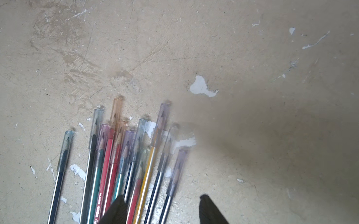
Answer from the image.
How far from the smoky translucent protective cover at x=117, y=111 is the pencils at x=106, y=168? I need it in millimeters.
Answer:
63 mm
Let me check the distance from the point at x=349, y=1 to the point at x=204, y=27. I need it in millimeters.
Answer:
146 mm
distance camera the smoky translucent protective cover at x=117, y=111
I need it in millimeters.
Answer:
192 mm
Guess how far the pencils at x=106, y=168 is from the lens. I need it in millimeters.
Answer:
182 mm
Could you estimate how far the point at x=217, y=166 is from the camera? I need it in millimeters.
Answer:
181 mm
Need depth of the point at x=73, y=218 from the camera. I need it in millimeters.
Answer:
187 mm
